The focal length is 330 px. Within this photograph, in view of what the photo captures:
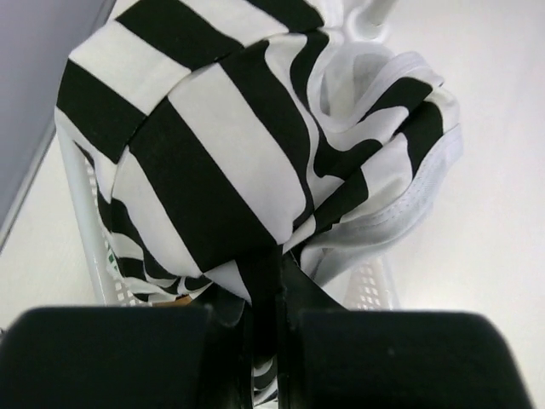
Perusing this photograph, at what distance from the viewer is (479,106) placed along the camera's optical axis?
43.7cm

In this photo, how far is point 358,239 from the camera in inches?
5.86

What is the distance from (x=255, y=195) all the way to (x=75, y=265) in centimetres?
38.4

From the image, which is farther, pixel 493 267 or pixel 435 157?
pixel 493 267

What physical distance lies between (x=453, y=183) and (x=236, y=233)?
1.329ft

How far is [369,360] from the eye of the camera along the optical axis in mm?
31

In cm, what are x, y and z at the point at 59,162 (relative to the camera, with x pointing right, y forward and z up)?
(-26.8, 41.0, 5.7)

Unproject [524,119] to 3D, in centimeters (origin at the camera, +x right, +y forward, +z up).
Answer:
(33.5, 43.8, 11.7)

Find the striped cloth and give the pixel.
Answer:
(221, 153)

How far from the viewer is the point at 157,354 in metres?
0.031

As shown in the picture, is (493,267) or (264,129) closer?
(264,129)

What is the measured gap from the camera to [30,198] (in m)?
0.406

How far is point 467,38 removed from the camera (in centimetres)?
44.3

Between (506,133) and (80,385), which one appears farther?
(506,133)

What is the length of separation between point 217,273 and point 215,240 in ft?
0.033

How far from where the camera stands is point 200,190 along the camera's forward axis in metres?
0.105

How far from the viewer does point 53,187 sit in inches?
16.04

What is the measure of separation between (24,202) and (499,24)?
663 millimetres
